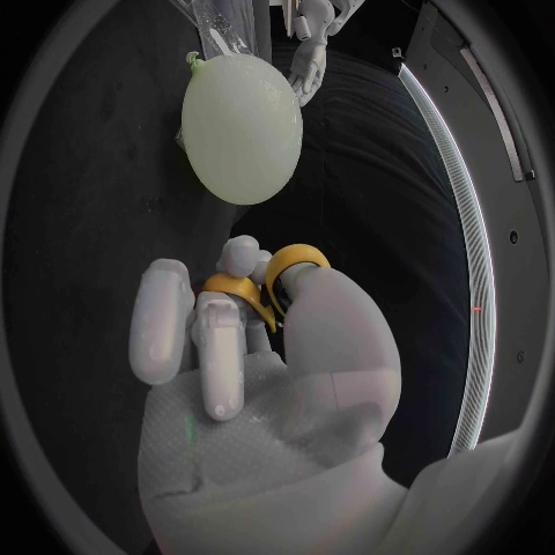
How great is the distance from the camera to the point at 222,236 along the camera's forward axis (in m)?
0.341

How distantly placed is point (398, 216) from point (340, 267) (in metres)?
0.527

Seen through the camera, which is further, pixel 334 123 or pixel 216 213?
pixel 334 123

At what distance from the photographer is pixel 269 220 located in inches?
28.37

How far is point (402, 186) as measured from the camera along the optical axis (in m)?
0.787

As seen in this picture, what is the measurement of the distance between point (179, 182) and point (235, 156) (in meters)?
0.100

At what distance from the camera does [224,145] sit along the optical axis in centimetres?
13.6

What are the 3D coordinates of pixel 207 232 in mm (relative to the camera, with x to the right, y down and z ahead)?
(-127, -68, 282)

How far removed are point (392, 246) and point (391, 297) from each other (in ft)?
0.762

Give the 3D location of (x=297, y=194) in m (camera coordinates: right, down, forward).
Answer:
(0.125, -0.334, 0.748)

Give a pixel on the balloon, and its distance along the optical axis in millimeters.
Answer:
(241,128), 126 millimeters

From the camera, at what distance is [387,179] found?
790mm

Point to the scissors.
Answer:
(273, 283)

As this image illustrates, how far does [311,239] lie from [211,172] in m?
0.611

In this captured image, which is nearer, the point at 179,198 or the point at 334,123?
the point at 179,198

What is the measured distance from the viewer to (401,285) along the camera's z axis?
697 mm

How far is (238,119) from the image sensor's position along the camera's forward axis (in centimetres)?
12.0

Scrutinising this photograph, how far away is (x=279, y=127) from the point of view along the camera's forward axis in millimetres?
136

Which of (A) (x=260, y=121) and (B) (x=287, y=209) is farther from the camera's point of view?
(B) (x=287, y=209)
